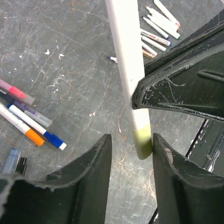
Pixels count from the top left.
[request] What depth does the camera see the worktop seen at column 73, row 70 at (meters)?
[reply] About 0.397m.
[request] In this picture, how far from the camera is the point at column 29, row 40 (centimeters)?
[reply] About 38.4cm.
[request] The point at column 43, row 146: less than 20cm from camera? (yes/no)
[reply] No.
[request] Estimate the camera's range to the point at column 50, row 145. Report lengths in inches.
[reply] About 13.6in.
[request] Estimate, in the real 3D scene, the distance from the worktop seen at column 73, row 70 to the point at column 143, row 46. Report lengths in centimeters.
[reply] About 18.1cm.
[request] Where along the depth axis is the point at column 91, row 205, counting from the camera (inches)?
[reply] About 2.5in.
